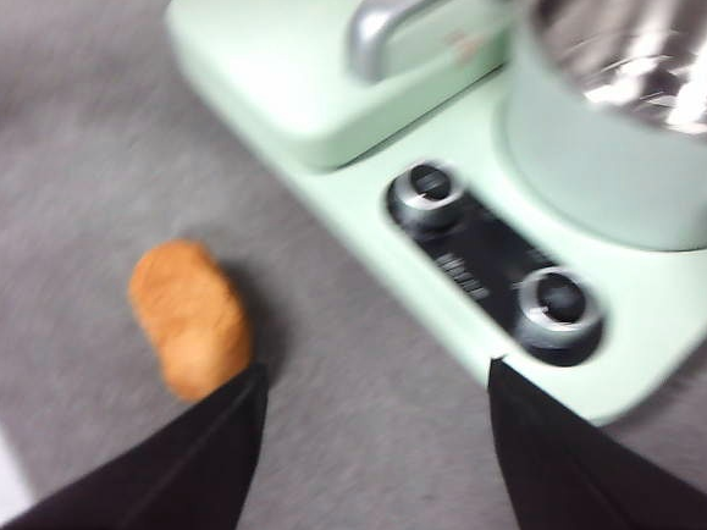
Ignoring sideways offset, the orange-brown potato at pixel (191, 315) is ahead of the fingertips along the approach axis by 0.144 metres.
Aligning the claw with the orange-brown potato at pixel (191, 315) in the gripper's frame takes 0.094 metres to the left and 0.061 metres down.
